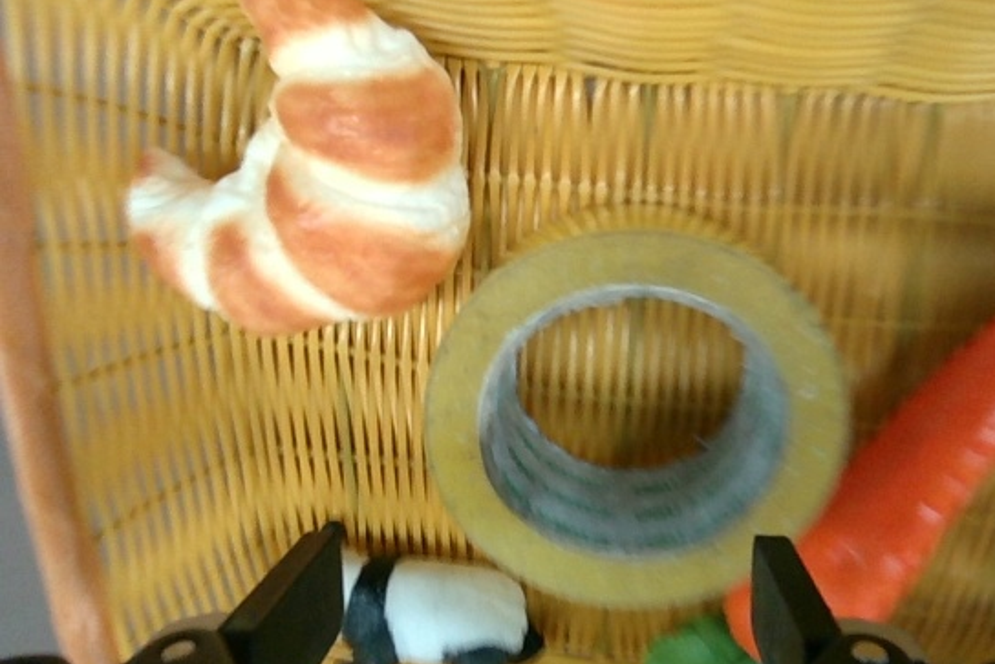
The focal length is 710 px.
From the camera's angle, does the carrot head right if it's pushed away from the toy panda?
Yes
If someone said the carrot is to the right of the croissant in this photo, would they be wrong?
No
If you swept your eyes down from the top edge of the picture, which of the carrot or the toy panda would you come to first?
The carrot
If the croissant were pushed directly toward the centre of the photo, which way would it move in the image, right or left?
Right
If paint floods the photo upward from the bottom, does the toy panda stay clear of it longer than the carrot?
No
